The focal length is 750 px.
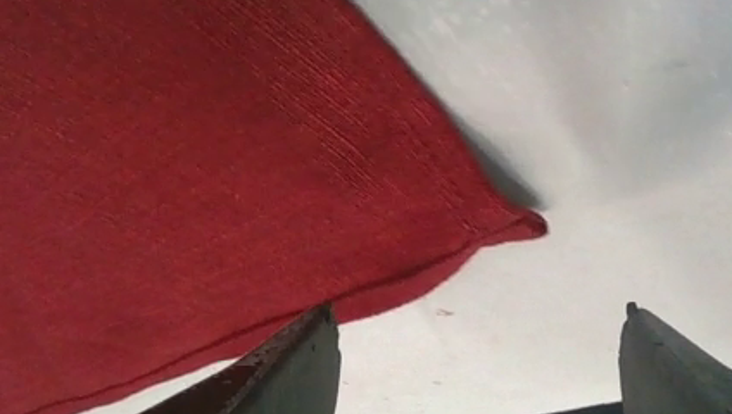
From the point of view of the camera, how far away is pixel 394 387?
24.3 cm

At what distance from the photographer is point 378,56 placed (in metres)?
0.135

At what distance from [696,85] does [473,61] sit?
4.0 cm

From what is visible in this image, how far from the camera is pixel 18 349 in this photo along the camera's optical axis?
0.260m

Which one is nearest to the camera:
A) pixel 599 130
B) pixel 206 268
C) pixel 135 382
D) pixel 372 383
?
pixel 599 130

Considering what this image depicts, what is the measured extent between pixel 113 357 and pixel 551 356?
0.142 metres

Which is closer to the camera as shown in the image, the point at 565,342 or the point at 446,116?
the point at 446,116

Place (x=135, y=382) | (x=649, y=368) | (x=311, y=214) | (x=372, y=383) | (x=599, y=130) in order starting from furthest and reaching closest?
(x=135, y=382) > (x=372, y=383) > (x=311, y=214) > (x=599, y=130) > (x=649, y=368)

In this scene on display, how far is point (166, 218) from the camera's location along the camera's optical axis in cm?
18.6

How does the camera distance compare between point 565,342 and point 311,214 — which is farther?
point 565,342

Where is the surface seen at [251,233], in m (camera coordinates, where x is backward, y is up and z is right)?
(-0.185, -0.007, -0.027)

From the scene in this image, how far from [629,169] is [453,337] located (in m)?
0.084

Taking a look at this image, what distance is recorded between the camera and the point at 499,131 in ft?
0.471

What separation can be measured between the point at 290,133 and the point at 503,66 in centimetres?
4.7

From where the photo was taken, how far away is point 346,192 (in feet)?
0.546

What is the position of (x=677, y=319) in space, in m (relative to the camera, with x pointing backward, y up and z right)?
(-0.186, -0.030, 0.082)

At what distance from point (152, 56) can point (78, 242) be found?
0.075m

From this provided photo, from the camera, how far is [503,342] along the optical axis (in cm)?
20.9

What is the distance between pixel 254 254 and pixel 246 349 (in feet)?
0.181

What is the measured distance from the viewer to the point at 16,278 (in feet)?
0.725

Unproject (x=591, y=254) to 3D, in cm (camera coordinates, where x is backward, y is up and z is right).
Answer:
(-16.9, -1.1, 5.3)

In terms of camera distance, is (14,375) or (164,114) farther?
(14,375)

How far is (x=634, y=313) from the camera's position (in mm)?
135
